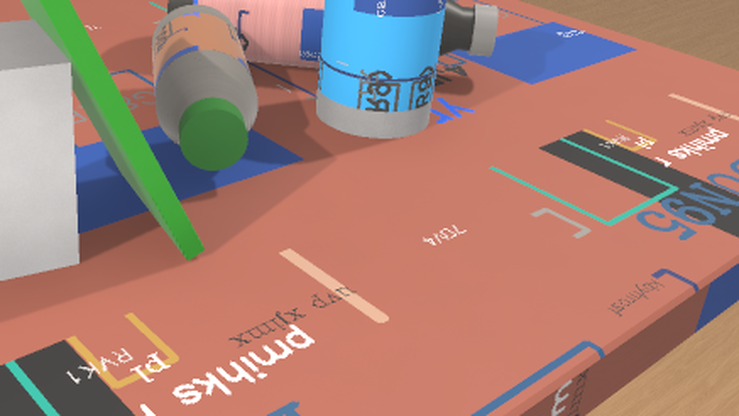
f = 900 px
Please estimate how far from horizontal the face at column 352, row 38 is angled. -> 90 degrees
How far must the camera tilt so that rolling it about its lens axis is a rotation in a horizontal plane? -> 61 degrees
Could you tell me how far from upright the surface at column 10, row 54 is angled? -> 90 degrees
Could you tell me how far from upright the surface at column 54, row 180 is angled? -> 0 degrees
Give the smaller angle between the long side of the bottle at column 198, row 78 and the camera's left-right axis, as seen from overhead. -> 76 degrees
